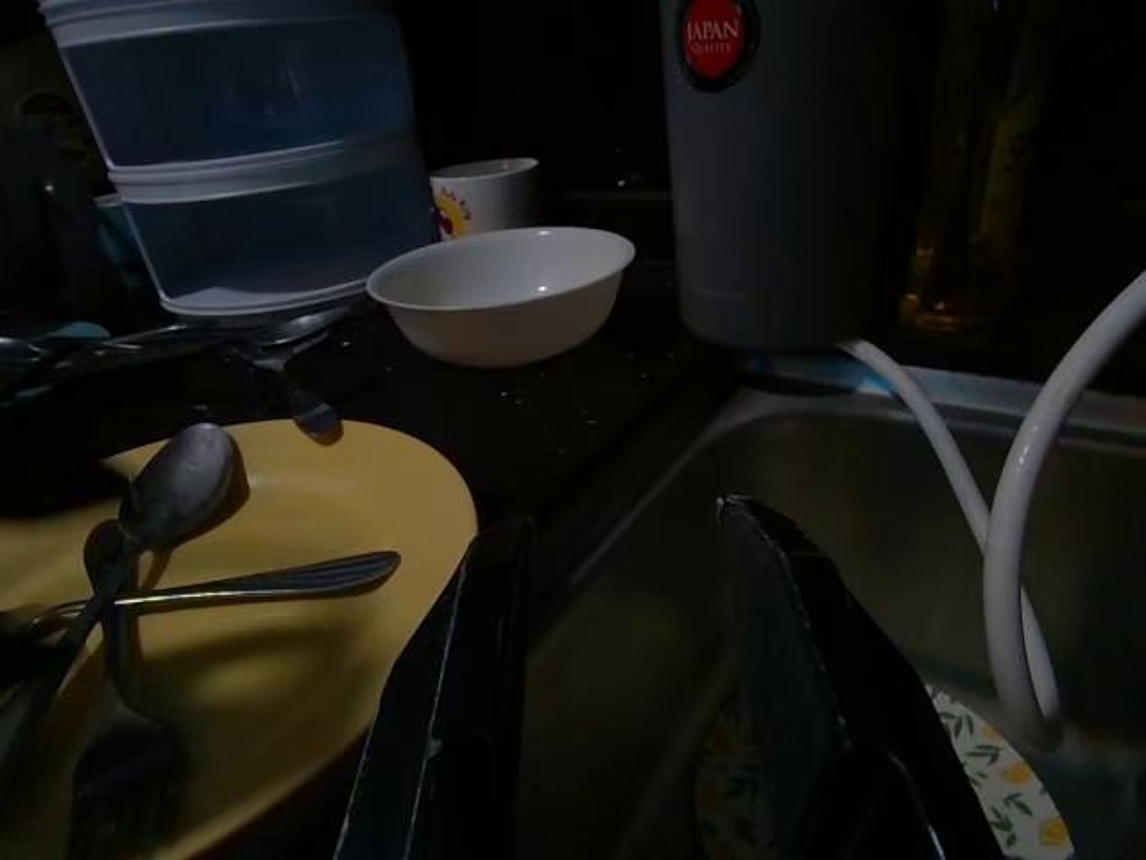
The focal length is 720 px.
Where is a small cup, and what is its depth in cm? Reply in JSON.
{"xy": [478, 196], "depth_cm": 51.7}
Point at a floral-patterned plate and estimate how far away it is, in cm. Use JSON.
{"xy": [1025, 819], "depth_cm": 34.9}
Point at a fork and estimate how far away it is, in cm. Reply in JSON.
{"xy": [129, 778], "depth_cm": 17.3}
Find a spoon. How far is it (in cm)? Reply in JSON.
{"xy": [181, 488], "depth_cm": 28.1}
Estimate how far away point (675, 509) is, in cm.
35.1
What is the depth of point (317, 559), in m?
0.254
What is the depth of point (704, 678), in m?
0.408
